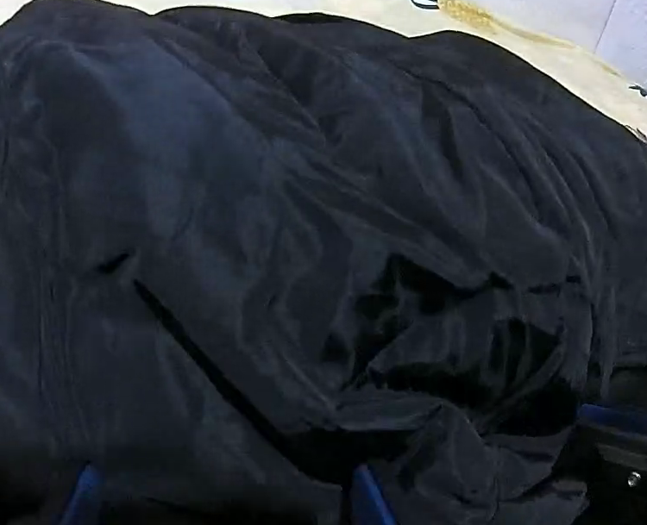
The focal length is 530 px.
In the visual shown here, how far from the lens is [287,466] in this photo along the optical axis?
115 mm

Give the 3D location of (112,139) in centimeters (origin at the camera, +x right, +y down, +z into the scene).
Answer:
(-5.2, -3.3, 12.6)

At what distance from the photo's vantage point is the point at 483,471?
12.7cm

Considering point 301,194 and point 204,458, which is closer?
point 204,458

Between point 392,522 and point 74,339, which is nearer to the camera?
point 392,522

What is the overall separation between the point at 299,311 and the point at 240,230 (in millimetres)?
25

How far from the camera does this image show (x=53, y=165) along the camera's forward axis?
12.2cm

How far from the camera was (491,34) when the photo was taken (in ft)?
2.454

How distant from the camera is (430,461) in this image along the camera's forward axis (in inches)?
4.96

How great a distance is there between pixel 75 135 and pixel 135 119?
0.016 m

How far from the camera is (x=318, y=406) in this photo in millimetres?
119

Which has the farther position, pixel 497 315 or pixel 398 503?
pixel 497 315

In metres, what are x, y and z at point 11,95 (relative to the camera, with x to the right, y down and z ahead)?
(-0.083, -0.049, 0.124)

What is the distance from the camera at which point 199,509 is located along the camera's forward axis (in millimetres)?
108

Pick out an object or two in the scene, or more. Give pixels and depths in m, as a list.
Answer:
- large black padded jacket (144, 215): 0.123 m

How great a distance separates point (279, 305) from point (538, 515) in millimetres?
93

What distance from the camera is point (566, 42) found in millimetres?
896

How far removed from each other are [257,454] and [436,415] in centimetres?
4.8
